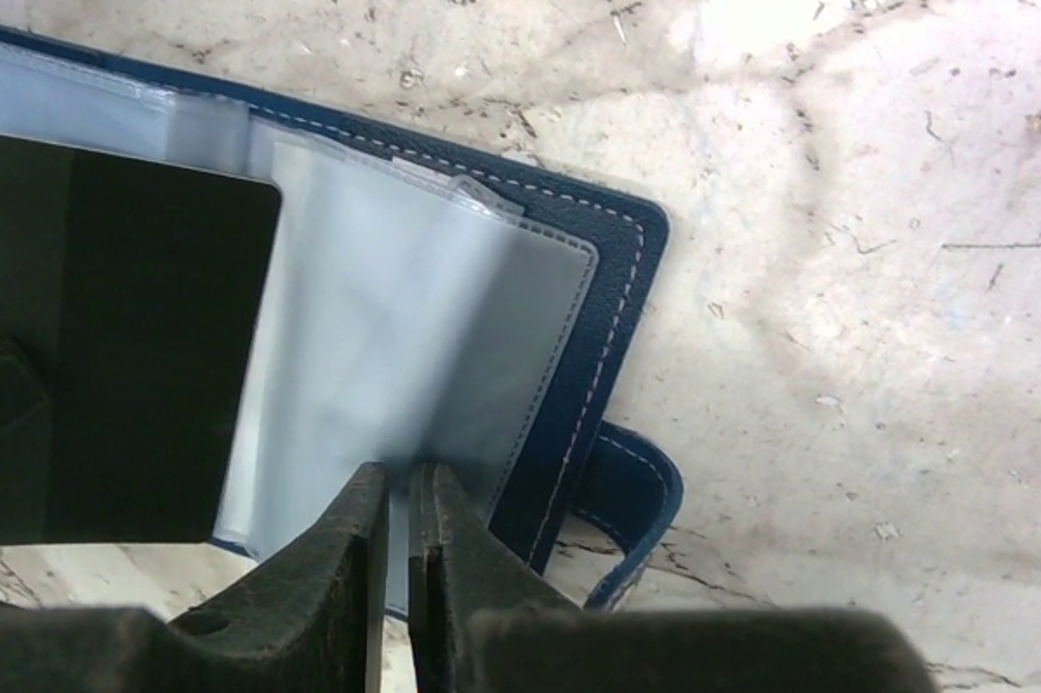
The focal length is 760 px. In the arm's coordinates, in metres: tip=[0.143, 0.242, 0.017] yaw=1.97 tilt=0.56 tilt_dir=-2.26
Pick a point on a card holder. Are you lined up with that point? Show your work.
Card holder: pixel (442, 360)
Where the gripper would land: (417, 462)
Error right in the image ≈ 0.008 m
Error up in the image ≈ 0.026 m
Image right, in the arm's axes = (cos(yaw), sin(yaw)) = (cos(1.97), sin(1.97)) = (-0.389, 0.921)
Image up, in the arm's axes = (-sin(yaw), cos(yaw)) = (-0.921, -0.389)
Move = error right * image right + error up * image up = 0.008 * (-0.389, 0.921) + 0.026 * (-0.921, -0.389) = (-0.027, -0.003) m
New position = tip + move = (0.143, 0.242) + (-0.027, -0.003) = (0.116, 0.239) m
Distance to move = sqrt((-0.027)^2 + (-0.003)^2) = 0.027 m
Lined up (within 0.02 m)? 0.027 >= 0.02, so no
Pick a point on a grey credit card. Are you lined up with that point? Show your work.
Grey credit card: pixel (105, 250)
Where the gripper would land: (417, 462)
Error right in the image ≈ -0.049 m
Error up in the image ≈ 0.047 m
Image right, in the arm's axes = (cos(yaw), sin(yaw)) = (cos(1.97), sin(1.97)) = (-0.389, 0.921)
Image up, in the arm's axes = (-sin(yaw), cos(yaw)) = (-0.921, -0.389)
Move = error right * image right + error up * image up = -0.049 * (-0.389, 0.921) + 0.047 * (-0.921, -0.389) = (-0.024, -0.063) m
New position = tip + move = (0.143, 0.242) + (-0.024, -0.063) = (0.119, 0.179) m
Distance to move = sqrt((-0.024)^2 + (-0.063)^2) = 0.067 m
Lined up (within 0.02 m)? 0.067 >= 0.02, so no
